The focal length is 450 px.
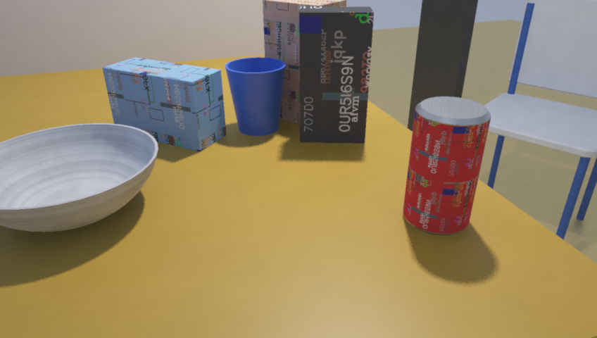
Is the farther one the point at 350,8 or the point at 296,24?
the point at 296,24

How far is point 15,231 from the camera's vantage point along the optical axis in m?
0.454

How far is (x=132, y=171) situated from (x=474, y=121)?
14.61 inches

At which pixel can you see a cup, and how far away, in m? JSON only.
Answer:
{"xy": [256, 93], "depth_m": 0.620}

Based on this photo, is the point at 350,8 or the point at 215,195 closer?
the point at 215,195

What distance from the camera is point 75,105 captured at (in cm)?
77.5

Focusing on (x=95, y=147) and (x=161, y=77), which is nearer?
(x=95, y=147)

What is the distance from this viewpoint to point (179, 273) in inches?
15.65

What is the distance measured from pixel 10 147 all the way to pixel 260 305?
0.353 meters

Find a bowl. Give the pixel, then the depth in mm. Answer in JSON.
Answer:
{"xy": [72, 174], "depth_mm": 536}

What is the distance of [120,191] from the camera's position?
1.398 ft

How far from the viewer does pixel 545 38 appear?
1.749 m

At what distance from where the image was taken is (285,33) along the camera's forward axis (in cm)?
64.5

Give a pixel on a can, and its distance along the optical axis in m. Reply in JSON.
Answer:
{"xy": [445, 163], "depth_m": 0.405}

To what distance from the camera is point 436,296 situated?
1.217ft

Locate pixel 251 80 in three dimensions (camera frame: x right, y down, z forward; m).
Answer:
(-0.063, -0.119, 0.609)

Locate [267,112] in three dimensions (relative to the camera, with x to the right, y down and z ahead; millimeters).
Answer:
(-44, -80, 642)

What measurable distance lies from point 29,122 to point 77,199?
15.77 inches

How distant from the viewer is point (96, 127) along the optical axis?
1.804 feet

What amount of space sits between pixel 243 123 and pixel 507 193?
5.820 feet

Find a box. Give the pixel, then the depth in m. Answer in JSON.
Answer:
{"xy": [334, 72], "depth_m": 0.590}
